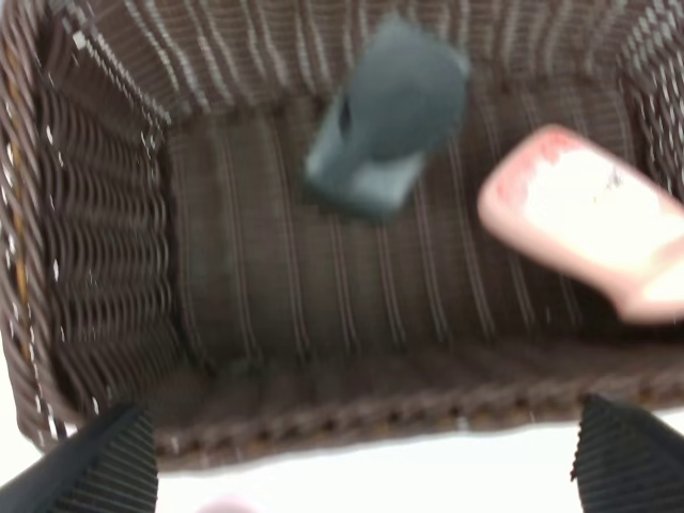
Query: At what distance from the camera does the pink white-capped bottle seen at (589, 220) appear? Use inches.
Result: The camera is 10.2 in from the pink white-capped bottle seen at (589, 220).
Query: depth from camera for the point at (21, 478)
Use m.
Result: About 0.092 m from the camera.
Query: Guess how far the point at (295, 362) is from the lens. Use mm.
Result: Roughly 292 mm.
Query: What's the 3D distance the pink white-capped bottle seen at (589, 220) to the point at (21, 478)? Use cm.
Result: Close to 22.3 cm.
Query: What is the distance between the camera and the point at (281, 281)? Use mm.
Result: I'd say 300 mm.
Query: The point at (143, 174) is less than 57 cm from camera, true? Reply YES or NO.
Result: YES
